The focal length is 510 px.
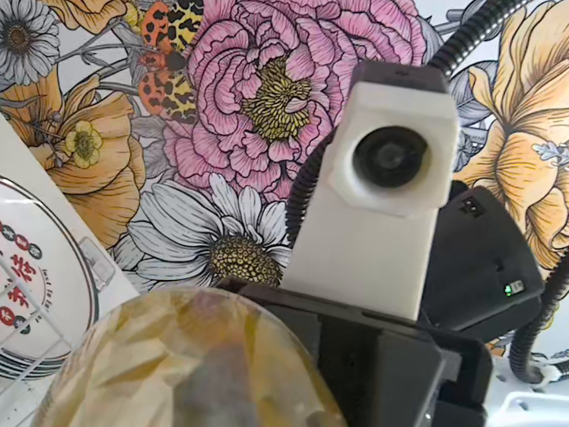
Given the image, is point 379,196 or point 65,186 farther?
point 65,186

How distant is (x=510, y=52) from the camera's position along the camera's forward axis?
69.0cm

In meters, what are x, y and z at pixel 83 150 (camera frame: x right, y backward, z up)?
(-0.302, -0.723, 0.088)

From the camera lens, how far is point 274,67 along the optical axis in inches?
27.28

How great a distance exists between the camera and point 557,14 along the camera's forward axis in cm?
68.0

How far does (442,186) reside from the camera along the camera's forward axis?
168mm

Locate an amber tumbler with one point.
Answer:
(189,411)

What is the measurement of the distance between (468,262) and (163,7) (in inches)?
22.08

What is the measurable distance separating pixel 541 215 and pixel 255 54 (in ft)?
1.38

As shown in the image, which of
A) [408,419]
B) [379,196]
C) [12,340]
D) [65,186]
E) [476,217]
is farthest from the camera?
[65,186]

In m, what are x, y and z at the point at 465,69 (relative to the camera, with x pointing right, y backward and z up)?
(0.213, -0.694, 0.164)

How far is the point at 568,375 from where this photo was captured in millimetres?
397

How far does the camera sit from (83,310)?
0.50 metres

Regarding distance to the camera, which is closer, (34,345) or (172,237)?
(34,345)

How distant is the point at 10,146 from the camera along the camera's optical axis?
619mm

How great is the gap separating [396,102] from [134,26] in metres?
0.61

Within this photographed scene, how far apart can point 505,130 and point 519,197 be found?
3.36 inches

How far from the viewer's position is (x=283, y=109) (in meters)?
0.71
